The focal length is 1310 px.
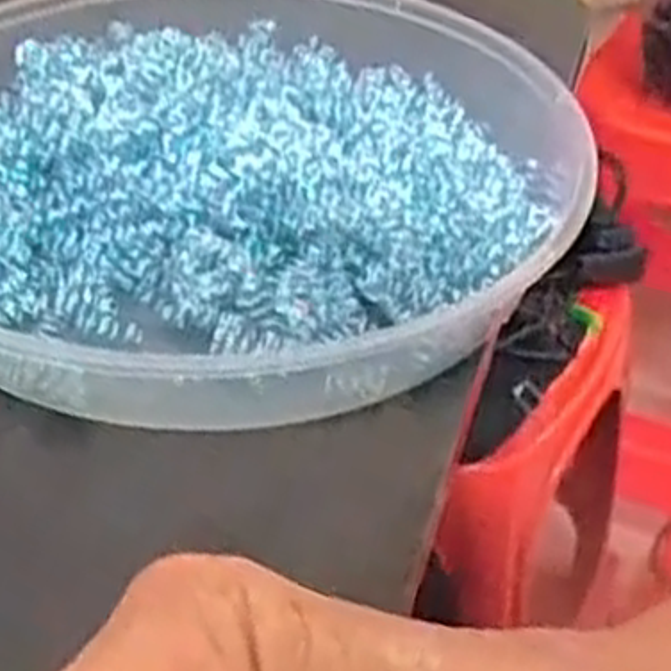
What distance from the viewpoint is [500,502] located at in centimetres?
87.5

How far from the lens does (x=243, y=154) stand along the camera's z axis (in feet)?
1.404

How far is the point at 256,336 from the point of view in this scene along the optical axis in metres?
0.386

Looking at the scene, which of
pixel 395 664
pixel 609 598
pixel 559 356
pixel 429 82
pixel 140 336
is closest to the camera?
pixel 395 664

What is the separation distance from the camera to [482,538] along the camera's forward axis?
87.1 cm

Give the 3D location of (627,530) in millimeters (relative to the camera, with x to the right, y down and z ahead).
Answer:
(289, 194, 1288)

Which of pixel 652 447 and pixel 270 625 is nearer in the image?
pixel 270 625

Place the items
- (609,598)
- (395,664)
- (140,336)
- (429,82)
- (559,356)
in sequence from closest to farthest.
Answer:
(395,664)
(140,336)
(429,82)
(559,356)
(609,598)

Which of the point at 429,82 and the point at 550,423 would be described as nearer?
the point at 429,82

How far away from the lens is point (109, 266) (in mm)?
407

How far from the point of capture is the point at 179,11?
0.511 m

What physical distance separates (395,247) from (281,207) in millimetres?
40

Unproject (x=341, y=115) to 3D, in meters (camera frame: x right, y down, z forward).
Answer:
(0.002, -0.077, 0.462)

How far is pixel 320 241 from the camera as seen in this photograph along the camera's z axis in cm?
40.7

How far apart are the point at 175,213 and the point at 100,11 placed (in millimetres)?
127

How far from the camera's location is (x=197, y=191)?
418 mm

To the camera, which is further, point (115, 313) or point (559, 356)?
point (559, 356)

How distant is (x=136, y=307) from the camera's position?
39.9cm

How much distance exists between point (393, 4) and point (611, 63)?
608 mm

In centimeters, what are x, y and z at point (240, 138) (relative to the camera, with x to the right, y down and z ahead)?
(-3.1, -6.5, 43.3)

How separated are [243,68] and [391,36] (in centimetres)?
5.8

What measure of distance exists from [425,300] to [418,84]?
12.5 centimetres

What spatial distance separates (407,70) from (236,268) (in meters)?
0.134
